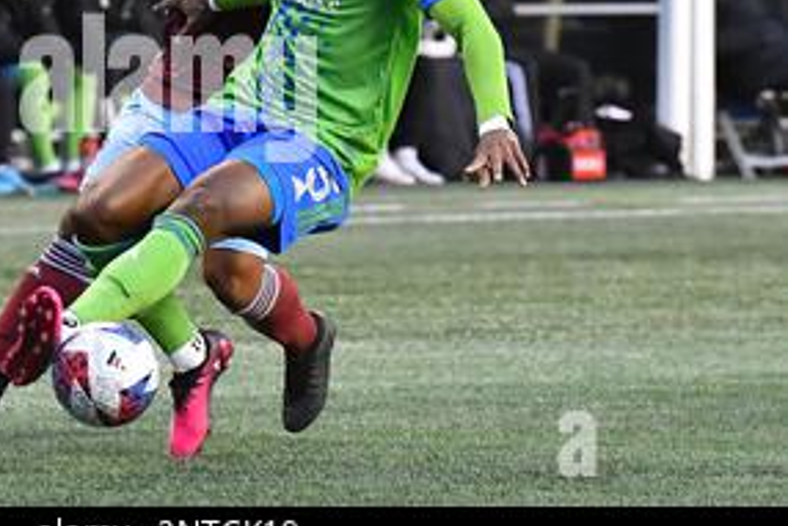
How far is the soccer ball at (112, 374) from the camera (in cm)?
807.8
